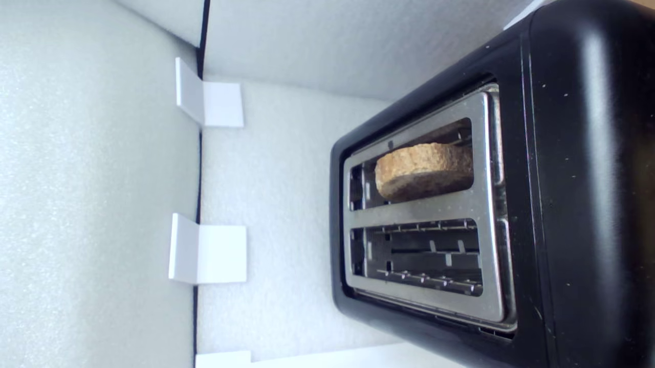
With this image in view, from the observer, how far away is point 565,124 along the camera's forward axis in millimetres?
182

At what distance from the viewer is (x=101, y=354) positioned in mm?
281

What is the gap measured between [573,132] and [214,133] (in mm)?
384

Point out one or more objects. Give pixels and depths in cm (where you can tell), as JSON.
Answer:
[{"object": "toaster", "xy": [573, 154], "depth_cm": 17.8}, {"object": "bread", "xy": [425, 169]}]

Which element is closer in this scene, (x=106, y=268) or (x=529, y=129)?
(x=529, y=129)

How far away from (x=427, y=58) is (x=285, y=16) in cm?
20.3

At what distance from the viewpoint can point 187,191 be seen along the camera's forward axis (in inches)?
16.25

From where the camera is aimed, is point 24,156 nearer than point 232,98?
Yes

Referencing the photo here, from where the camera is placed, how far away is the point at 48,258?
270mm

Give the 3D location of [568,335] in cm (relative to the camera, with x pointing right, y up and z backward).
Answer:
(11.6, -6.6, -17.6)

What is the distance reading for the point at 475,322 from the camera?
0.777ft

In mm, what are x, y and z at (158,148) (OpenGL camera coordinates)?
(-159, 44, -384)

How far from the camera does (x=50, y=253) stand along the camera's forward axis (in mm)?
272

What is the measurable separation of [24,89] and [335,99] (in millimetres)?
369

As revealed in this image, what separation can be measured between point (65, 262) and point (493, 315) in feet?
0.952

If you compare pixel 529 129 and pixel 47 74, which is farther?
pixel 47 74

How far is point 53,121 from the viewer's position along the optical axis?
299mm

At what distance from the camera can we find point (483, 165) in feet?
0.750
